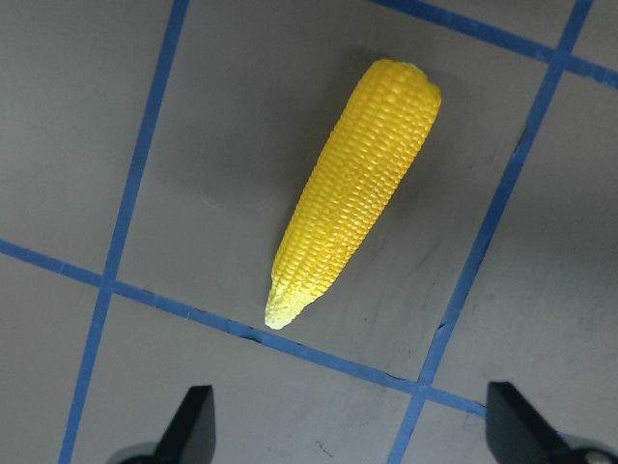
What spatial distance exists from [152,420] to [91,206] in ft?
0.541

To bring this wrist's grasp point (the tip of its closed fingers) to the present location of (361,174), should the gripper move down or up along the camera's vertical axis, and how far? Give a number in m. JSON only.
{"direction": "up", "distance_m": 0.091}

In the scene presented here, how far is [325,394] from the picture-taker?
325mm

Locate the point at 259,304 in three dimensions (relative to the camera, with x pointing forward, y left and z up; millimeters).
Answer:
(316, 38, -52)

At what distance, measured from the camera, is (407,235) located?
0.301 meters

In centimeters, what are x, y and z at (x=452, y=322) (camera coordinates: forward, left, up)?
(31.0, -9.7, -6.3)

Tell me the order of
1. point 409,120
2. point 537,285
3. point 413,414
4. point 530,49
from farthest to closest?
point 413,414 > point 537,285 > point 530,49 > point 409,120

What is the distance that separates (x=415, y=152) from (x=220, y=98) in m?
0.130

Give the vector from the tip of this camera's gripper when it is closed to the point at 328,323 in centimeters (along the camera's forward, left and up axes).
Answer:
(15.5, 0.1, -0.7)

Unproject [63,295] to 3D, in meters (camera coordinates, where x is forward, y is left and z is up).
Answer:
(0.322, 0.180, -0.046)

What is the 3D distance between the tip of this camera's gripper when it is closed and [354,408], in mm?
180

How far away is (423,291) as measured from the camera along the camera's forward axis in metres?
0.307

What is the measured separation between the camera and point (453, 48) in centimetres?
27.8

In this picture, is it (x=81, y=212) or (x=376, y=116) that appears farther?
(x=81, y=212)

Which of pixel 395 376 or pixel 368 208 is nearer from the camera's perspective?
pixel 368 208

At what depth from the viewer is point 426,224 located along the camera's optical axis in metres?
0.299

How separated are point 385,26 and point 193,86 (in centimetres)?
12.8

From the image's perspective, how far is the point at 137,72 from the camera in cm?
29.1

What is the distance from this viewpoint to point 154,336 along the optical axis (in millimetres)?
324

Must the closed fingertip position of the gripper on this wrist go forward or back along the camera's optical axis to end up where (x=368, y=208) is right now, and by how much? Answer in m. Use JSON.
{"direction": "forward", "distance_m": 0.098}

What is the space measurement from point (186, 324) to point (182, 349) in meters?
0.020

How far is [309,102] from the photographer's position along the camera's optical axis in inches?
11.39

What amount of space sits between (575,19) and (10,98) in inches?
14.43

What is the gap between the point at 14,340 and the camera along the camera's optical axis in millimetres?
330

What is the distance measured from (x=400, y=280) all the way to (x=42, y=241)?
0.253m

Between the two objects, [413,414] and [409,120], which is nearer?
[409,120]

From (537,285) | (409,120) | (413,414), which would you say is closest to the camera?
(409,120)
